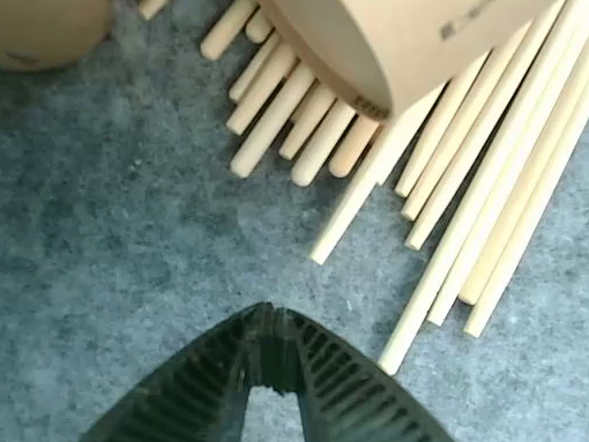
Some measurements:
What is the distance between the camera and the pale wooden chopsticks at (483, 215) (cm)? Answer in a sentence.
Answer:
Its depth is about 14.2 cm.
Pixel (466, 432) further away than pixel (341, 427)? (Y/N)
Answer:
Y
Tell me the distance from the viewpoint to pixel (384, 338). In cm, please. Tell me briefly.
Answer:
Close to 13.6 cm.
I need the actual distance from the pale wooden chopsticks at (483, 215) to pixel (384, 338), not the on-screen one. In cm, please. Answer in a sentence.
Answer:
It's about 4.4 cm.
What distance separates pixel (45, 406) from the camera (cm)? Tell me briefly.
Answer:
Approximately 12.5 cm.
